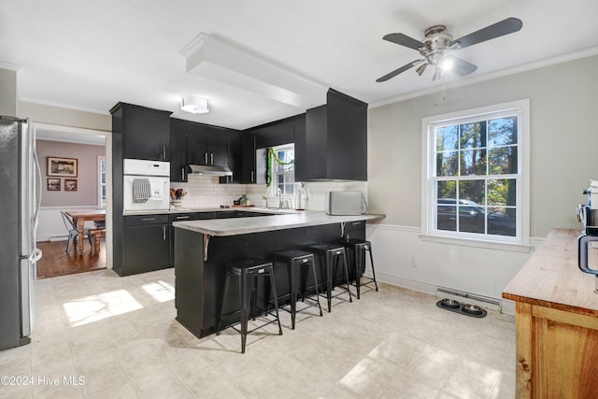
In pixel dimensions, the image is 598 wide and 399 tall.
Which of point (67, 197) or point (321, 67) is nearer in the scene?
point (321, 67)

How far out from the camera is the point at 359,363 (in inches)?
83.9

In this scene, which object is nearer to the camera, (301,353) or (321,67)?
(301,353)

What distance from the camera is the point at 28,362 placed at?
2.13 meters

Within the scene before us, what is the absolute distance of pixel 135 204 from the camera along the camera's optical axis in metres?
4.33

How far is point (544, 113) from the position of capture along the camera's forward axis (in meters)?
2.84

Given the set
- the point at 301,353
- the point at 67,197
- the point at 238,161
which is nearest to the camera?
the point at 301,353

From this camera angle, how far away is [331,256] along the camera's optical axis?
317 cm

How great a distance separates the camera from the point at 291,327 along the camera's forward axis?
2.68m

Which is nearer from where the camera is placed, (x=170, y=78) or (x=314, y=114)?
(x=170, y=78)

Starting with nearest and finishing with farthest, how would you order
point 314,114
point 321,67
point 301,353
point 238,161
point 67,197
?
point 301,353, point 321,67, point 314,114, point 238,161, point 67,197

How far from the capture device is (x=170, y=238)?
15.2 ft

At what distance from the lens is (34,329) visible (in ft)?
8.65

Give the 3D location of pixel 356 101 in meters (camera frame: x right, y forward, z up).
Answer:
(0.79, 4.06, 1.35)

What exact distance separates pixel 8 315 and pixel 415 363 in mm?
3112

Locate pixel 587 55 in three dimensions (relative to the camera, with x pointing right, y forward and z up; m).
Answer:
(2.56, 2.61, 1.28)

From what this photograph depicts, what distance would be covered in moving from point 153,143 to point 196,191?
139 centimetres

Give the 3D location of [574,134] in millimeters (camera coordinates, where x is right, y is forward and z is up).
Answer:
(2511, 2686, 597)

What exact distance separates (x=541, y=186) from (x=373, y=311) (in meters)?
2.06

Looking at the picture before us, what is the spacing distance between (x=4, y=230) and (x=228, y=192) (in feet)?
13.3

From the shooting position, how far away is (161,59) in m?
2.80

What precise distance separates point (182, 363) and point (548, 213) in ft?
11.4

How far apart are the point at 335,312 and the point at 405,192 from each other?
5.96 feet
